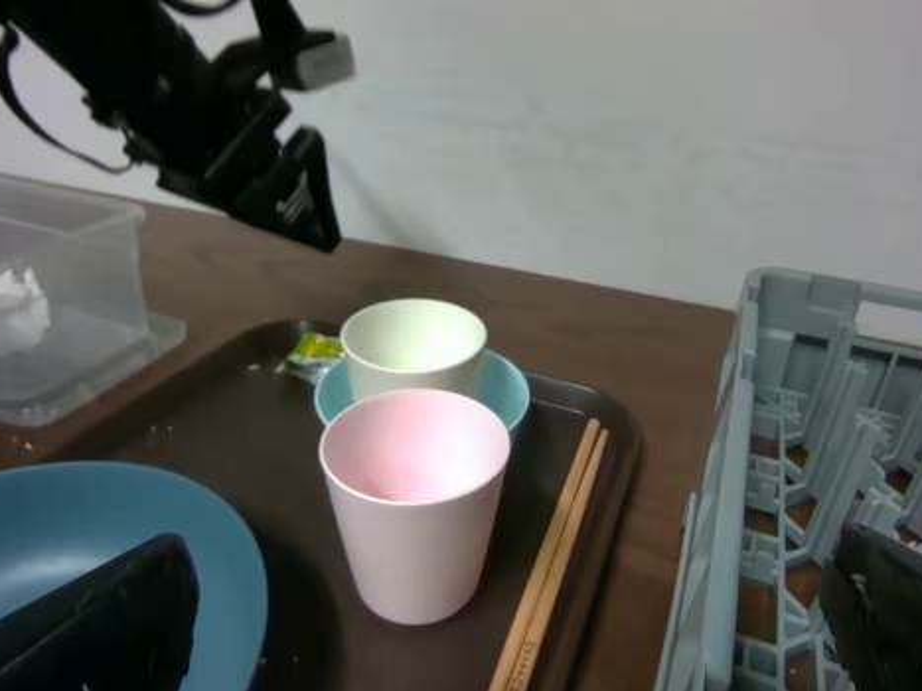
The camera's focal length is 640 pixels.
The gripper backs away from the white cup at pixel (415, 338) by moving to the right.
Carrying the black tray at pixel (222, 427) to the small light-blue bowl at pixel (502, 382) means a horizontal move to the right in the frame.
